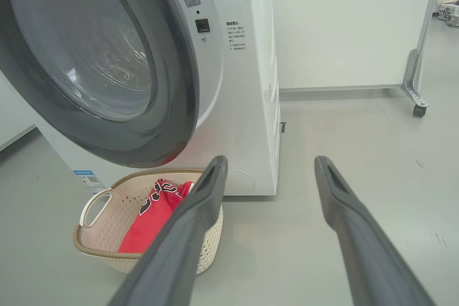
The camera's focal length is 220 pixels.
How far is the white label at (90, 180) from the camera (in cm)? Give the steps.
Physical size ≈ 8.1 cm
Edge pixels: (81, 170), (99, 191)
Size in pixels = √((99 − 81)² + (191 − 170)²) = 28 px
Distance from the camera = focal length × physical size ÷ size in pixels = 220 × 8.1 ÷ 28 = 63.6 cm
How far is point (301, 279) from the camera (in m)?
0.475
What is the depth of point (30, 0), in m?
0.381
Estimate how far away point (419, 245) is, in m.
0.501
